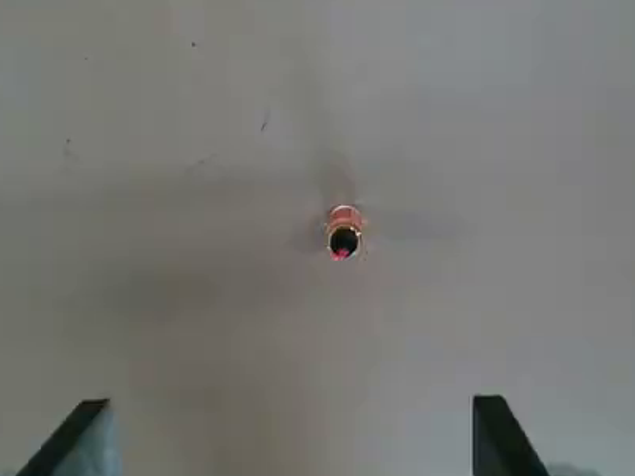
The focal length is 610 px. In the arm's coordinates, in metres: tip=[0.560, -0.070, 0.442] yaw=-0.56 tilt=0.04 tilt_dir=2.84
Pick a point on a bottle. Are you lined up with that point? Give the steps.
Bottle: pixel (345, 234)
Where the gripper would land: (342, 186)
Gap right in the image: about 0.003 m
Gap up in the image: about -0.035 m
Image right, in the arm's axes = (cos(yaw), sin(yaw)) = (cos(-0.56), sin(-0.56)) = (0.847, -0.531)
Image up, in the arm's axes = (-sin(yaw), cos(yaw)) = (0.531, 0.847)
Move = gap right * image right + gap up * image up = 0.003 * (0.847, -0.531) + (-0.035) * (0.531, 0.847) = (-0.016, -0.031) m
Target = tip + move = (0.560, -0.070) + (-0.016, -0.031) = (0.544, -0.101) m
Length of the move = sqrt((-0.016)^2 + (-0.031)^2) = 0.035 m
Lined up (within 0.02 m)? 0.035 >= 0.02, so no
